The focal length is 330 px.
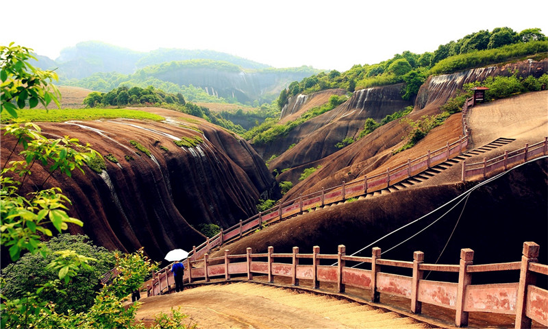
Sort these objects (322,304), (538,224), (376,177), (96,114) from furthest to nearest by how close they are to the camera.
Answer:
(96,114), (376,177), (538,224), (322,304)

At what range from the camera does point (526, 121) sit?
2233 centimetres

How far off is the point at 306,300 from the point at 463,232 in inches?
347

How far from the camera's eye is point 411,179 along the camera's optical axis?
17.3m

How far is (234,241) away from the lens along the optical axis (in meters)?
18.2

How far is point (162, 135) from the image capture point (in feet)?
91.7

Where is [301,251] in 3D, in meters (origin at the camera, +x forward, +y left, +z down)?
(15.46, -1.28, 4.12)

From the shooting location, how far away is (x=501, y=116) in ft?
81.0

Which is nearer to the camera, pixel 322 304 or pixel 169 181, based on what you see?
pixel 322 304

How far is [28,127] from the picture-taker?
4.53m

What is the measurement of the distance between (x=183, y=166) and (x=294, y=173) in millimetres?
27809

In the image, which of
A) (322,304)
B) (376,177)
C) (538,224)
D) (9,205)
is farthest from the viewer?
(376,177)

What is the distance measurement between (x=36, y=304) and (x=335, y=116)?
58.8m

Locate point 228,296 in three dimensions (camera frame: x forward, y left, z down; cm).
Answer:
(1031, 143, 415)

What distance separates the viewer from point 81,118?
29406 mm

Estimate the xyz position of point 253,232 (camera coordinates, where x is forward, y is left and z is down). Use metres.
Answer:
(18.75, 1.16, 3.86)

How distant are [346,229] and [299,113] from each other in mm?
64971

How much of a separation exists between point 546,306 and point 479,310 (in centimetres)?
127

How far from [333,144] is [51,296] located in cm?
4719

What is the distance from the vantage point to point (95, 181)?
16.9 metres

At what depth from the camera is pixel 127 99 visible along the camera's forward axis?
6506 cm

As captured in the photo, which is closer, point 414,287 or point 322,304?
point 414,287

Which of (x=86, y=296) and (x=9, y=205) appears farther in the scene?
(x=86, y=296)
